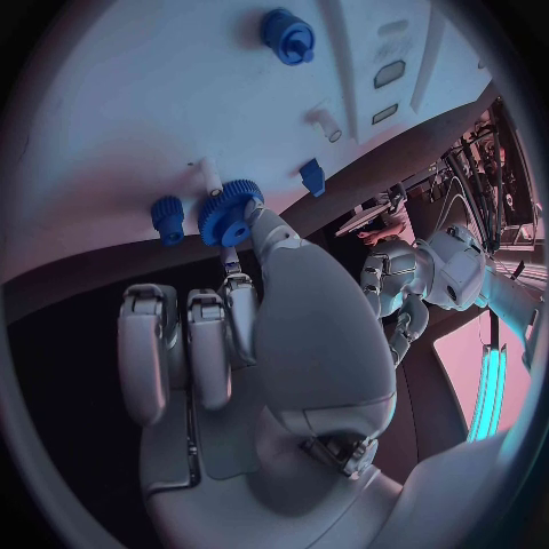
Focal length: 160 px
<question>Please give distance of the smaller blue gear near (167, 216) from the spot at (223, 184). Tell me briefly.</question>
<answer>Straight line: 4.4 centimeters.</answer>
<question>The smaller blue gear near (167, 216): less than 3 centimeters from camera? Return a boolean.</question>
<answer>false</answer>
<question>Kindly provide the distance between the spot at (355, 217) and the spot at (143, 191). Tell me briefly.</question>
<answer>Just about 155.6 centimeters.</answer>
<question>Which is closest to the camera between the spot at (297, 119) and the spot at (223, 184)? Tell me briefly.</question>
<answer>That would be the spot at (297, 119).</answer>
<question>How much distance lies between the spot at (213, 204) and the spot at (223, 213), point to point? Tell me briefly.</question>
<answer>Approximately 1.2 centimeters.</answer>
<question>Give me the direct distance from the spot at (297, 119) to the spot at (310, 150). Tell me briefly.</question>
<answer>About 3.7 centimeters apart.</answer>
